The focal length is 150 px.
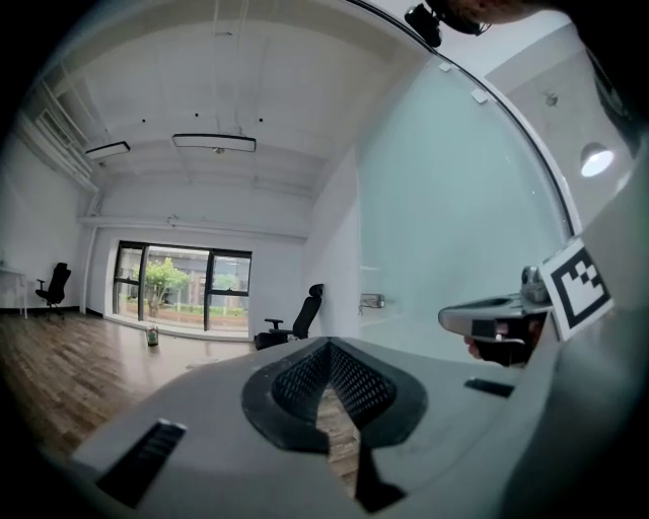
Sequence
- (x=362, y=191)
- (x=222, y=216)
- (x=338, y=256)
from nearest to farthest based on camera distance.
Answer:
(x=362, y=191) < (x=338, y=256) < (x=222, y=216)

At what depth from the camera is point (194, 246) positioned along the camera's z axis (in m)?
2.66

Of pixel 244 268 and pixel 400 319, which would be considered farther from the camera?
pixel 244 268

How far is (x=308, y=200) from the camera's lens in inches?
129.35

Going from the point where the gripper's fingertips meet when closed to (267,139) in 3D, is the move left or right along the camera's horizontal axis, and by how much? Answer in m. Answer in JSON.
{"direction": "left", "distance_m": 0.943}

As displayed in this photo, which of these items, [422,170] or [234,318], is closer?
[422,170]

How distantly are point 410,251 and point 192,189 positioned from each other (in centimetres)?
399.5

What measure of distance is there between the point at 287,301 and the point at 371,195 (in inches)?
103.94

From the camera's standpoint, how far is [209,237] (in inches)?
107.86

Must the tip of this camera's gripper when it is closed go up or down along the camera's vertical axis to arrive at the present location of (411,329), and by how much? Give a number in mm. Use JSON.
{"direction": "down", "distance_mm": 255}

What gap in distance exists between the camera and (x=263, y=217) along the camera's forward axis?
9.600ft

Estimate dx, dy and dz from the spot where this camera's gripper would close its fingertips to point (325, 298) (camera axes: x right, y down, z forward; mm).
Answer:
(-16, 432, 1770)

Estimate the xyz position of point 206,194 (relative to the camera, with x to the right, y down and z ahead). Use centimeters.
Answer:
(-249.5, -138.0, 258.4)

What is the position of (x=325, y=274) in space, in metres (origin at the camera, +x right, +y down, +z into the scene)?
(-0.008, 0.183, 1.936)

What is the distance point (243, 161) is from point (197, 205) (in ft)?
4.29

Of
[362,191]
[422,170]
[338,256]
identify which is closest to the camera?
[422,170]

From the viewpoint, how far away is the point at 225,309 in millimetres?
2810

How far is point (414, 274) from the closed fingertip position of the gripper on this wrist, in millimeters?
630

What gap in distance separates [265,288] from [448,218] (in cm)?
303.0

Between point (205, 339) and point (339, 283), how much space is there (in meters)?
2.93

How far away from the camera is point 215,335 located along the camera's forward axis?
8.104 ft

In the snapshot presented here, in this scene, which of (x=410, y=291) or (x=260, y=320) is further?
(x=260, y=320)

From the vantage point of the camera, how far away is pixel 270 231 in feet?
9.01

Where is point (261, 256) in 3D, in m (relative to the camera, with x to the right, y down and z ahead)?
(-1.311, -0.059, 2.974)

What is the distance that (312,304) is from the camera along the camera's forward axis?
1.86 meters

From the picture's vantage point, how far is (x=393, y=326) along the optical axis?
0.68 m

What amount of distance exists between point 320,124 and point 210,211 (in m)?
2.59
